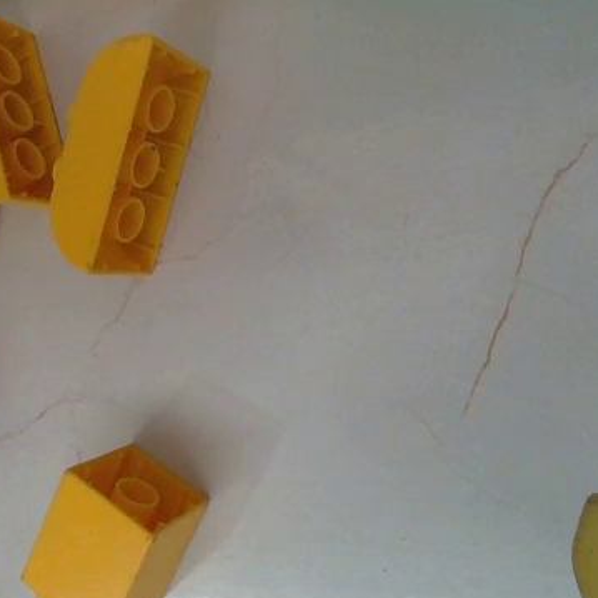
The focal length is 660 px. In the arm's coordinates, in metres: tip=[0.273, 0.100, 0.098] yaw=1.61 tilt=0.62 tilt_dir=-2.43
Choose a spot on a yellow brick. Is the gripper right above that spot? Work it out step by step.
Yellow brick: at (115, 545)
Going straight down, the gripper lands at: (383, 420)
Error right in the image ≈ -0.063 m
Error up in the image ≈ -0.033 m
Image right, in the arm's axes = (cos(yaw), sin(yaw)) = (cos(1.61), sin(1.61)) = (-0.039, 0.999)
Image up, in the arm's axes = (-sin(yaw), cos(yaw)) = (-0.999, -0.039)
Move = error right · image right + error up · image up = -0.063 · (-0.039, 0.999) + (-0.033) · (-0.999, -0.039) = (0.035, -0.062) m
Target = tip + move = (0.273, 0.100) + (0.035, -0.062) = (0.308, 0.038) m
Distance to move = √(0.035² + (-0.062)²) = 0.071 m
Lined up (within 0.02 m)? 0.071 ≥ 0.02, so no
